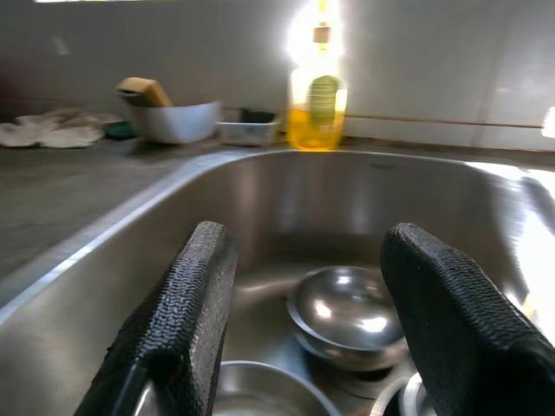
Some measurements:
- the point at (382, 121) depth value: 50cm
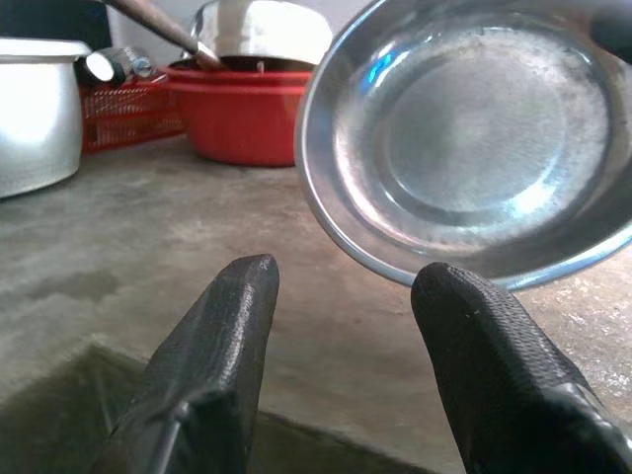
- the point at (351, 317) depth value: 20cm
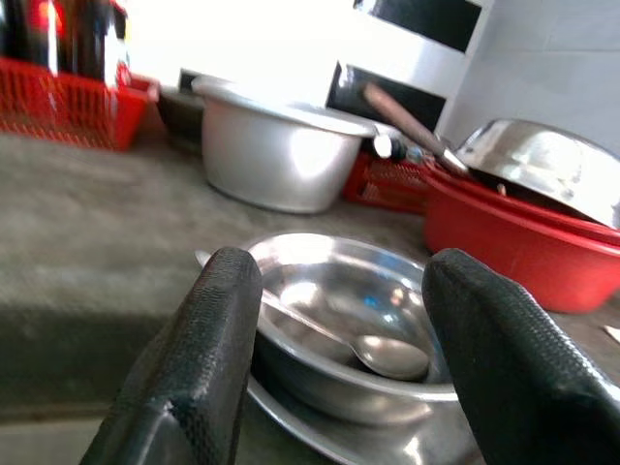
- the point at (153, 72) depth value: 69cm
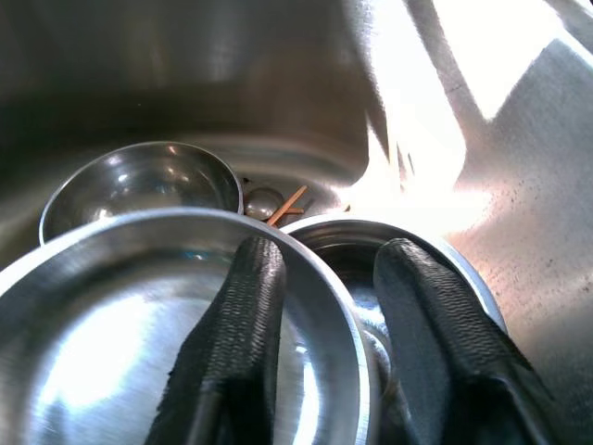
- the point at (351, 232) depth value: 27cm
